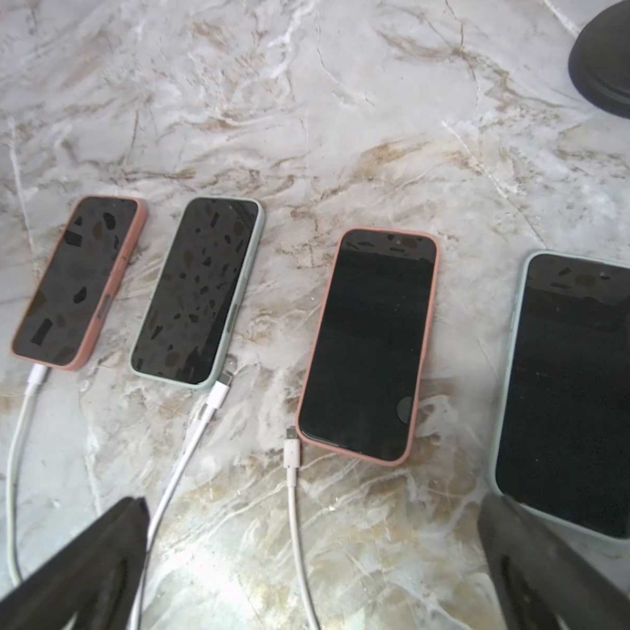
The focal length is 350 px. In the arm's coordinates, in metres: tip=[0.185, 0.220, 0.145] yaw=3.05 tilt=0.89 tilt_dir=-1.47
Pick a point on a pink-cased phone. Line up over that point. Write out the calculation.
Pink-cased phone: at (383, 462)
Going straight down, the gripper lands at: (367, 492)
Gap right in the image: about 0.011 m
Gap up in the image: about 0.016 m
Image right, in the arm's axes = (cos(yaw), sin(yaw)) = (cos(3.05), sin(3.05)) = (-0.996, 0.091)
Image up, in the arm's axes = (-sin(yaw), cos(yaw)) = (-0.091, -0.996)
Move = gap right * image right + gap up * image up = 0.011 * (-0.996, 0.091) + 0.016 * (-0.091, -0.996) = (-0.012, -0.015) m
Goal = tip + move = (0.185, 0.220) + (-0.012, -0.015) = (0.173, 0.205) m
Distance to move = sqrt((-0.012)^2 + (-0.015)^2) = 0.019 m
Lined up before moving (within 0.02 m)? 0.019 < 0.02, so yes
